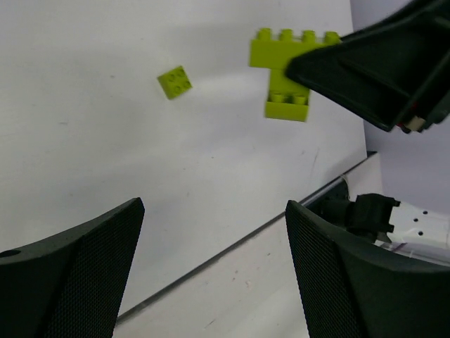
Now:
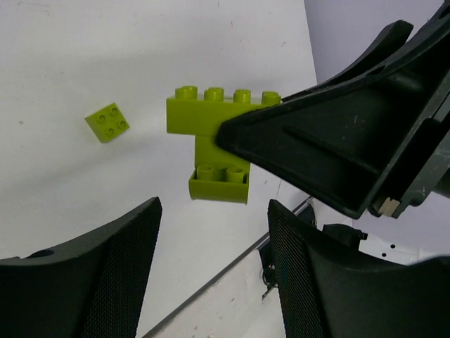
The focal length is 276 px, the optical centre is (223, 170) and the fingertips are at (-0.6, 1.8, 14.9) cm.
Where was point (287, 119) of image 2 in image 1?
[343, 55]
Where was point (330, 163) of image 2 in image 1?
[372, 89]
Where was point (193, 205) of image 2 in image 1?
[239, 164]
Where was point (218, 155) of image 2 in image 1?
[286, 84]
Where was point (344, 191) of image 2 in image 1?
[381, 111]
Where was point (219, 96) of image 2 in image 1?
[290, 36]
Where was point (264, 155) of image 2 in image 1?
[322, 84]
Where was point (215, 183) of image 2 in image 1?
[284, 104]
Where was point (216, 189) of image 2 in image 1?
[284, 109]
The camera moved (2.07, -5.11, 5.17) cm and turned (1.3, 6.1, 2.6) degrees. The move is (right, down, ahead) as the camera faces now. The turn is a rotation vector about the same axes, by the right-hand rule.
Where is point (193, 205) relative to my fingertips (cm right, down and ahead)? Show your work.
In image 1: (239, 164)
Lens distortion: small
Corrected for the turn = (239, 164) rotated by (-1.3, -6.1, -2.6) degrees = (209, 170)
Parallax in y = 170 - 205 = -35 px
Pixels from centre = 170 - 170 = 0 px
Depth = (focal length * move down - pixels from centre * move ahead) / parallax = (276 * (-5.11) - 0 * 5.17) / (-35) = (-1410.36 - 0) / (-35) = -1410.36 / (-35) = 40.3 cm
Right of the camera = (x - centre x) * depth / focal length = (193 - 223) * 40.3 / 276 = -4.4 cm
Down from the camera = (y - centre y) * depth / focal length = (205 - 170) * 40.3 / 276 = 5.1 cm
From the fingertips = (right, down, depth) - fingertips = (-4.4, 5.1, 40.3) - (-0.6, 1.8, 14.9) = (-3.8, 3.3, 25.4) cm
Is that point where the fingertips would close? no
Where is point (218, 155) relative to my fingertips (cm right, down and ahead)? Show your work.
In image 1: (286, 84)
Lens distortion: small
Corrected for the turn = (286, 84) rotated by (-1.3, -6.1, -2.6) degrees = (252, 90)
Parallax in y = 90 - 155 = -65 px
Pixels from centre = 90 - 170 = -80 px
Depth = (focal length * move down - pixels from centre * move ahead) / parallax = (276 * (-5.11) - (-80) * 5.17) / (-65) = (-1410.36 - (-413.6)) / (-65) = -996.76 / (-65) = 15.3 cm
Right of the camera = (x - centre x) * depth / focal length = (218 - 223) * 15.3 / 276 = -0.3 cm
Down from the camera = (y - centre y) * depth / focal length = (155 - 170) * 15.3 / 276 = -0.8 cm
From the fingertips = (right, down, depth) - fingertips = (-0.3, -0.8, 15.3) - (-0.6, 1.8, 14.9) = (0.3, -2.6, 0.4) cm
Is that point where the fingertips would close? no
